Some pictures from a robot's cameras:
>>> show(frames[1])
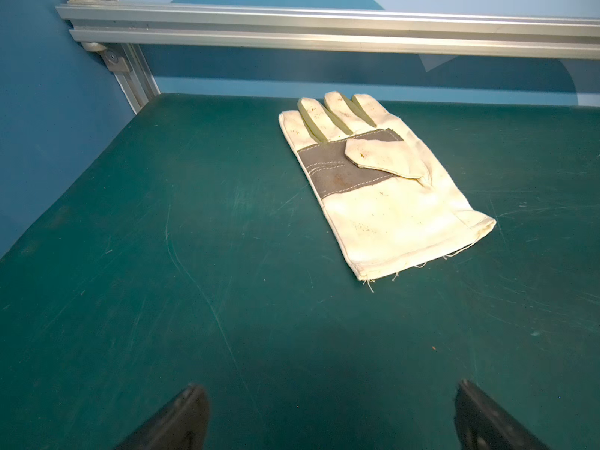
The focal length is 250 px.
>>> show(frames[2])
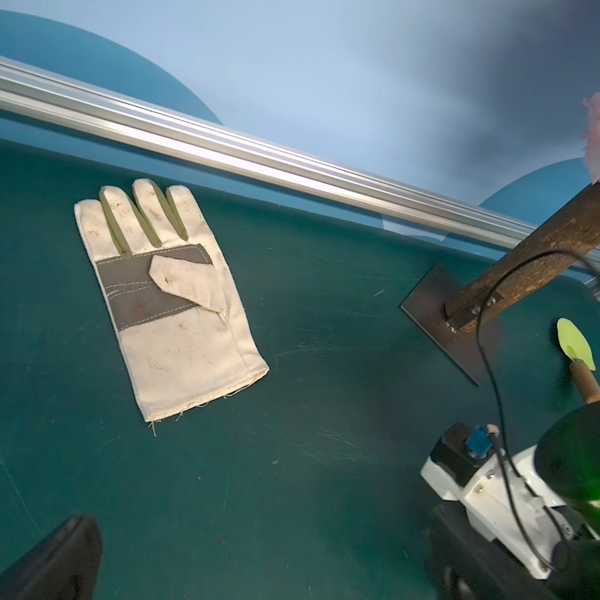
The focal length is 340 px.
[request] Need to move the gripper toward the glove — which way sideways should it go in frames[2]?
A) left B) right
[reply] A
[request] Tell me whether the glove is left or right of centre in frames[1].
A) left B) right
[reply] B
